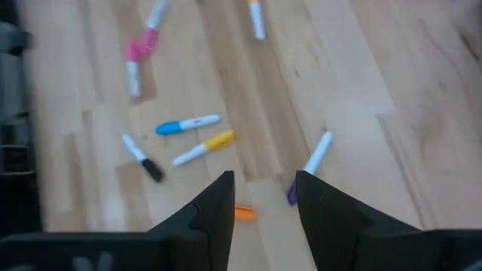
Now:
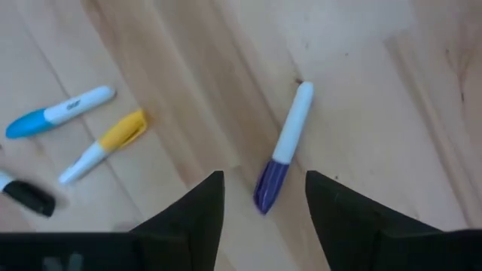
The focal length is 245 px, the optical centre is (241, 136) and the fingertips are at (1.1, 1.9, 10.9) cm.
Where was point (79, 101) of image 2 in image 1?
[200, 120]
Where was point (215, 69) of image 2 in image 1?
[279, 117]
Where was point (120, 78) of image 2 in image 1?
[225, 112]
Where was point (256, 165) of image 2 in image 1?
[292, 175]
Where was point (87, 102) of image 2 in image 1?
[205, 121]
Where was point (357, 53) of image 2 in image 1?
[359, 119]
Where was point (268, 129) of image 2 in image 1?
[303, 154]
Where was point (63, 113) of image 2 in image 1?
[190, 124]
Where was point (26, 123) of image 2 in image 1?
[168, 126]
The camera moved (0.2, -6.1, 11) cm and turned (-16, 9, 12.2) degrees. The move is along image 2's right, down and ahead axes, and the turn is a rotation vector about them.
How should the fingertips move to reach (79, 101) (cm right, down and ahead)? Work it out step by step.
In image 1: (200, 120)
Lens distortion: small
Without the rotation = (200, 120) rotated by (16, -9, -12.2) degrees = (145, 61)
Disparity in x = 145 - 79 = 66 px
Pixels from centre = 145 - 241 = -96 px
Depth = (focal length · move right - pixels from centre · move ahead) / disparity = (245 · 0.2 - (-96) · 11) / 66 = (49 - (-1056)) / 66 = 1105 / 66 = 16.7 cm
Right of the camera ≈ -11.2 cm
Down from the camera ≈ -2.4 cm
Offset = (right, down, depth) - fingertips = (-11.2, -2.4, 16.7) - (1.1, 1.9, 10.9) = (-12.3, -4.3, 5.8) cm
Between the fingers? no
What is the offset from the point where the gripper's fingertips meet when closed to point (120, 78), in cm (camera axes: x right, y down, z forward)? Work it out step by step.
In image 1: (225, 112)
Lens distortion: small
Without the rotation = (225, 112) rotated by (16, -9, -12.2) degrees = (170, 47)
Disparity in x = 170 - 120 = 50 px
Pixels from centre = 170 - 241 = -71 px
Depth = (focal length · move right - pixels from centre · move ahead) / disparity = (245 · 0.2 - (-71) · 11) / 50 = (49 - (-781)) / 50 = 830 / 50 = 16.6 cm
Right of the camera = (x - centre x) · depth / focal length = (120 - 241) · 16.6 / 245 = -8.2 cm
Down from the camera = (y - centre y) · depth / focal length = (78 - 136) · 16.6 / 245 = -3.9 cm
Offset = (right, down, depth) - fingertips = (-8.2, -3.9, 16.6) - (1.1, 1.9, 10.9) = (-9.3, -5.8, 5.7) cm
Between the fingers? no
